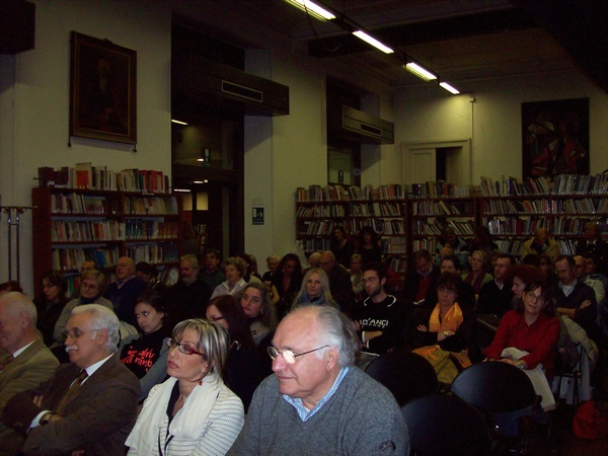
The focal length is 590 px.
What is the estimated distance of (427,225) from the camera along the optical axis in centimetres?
1127

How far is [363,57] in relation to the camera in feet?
41.5

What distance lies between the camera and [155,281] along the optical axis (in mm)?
6801

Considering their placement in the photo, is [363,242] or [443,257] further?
[363,242]

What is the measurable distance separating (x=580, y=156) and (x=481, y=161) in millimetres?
2091

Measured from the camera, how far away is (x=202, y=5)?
9.01 meters

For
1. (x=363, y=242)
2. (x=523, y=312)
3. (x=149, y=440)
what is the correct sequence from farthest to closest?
(x=363, y=242), (x=523, y=312), (x=149, y=440)

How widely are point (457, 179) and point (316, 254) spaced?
7626 mm

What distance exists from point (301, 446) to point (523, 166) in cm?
1243

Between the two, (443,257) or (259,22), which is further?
(259,22)

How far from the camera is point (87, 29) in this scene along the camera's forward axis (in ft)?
24.1

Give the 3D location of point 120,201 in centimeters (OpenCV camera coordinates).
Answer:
(-229, -33, 731)

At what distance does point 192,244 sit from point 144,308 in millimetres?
4773

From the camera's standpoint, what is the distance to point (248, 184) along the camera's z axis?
10586 mm

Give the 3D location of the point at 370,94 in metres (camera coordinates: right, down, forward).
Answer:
(1.59, -3.20, 14.12)

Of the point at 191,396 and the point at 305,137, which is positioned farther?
the point at 305,137

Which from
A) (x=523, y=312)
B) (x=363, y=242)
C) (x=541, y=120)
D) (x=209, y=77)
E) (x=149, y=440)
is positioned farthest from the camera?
(x=541, y=120)

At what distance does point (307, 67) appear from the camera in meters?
11.6

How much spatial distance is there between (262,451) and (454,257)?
4971 millimetres

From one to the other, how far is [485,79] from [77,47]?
31.8ft

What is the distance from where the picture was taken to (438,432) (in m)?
2.55

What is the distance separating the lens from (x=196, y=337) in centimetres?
269

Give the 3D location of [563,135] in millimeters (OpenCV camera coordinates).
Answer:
(5647, -2014, 12773)
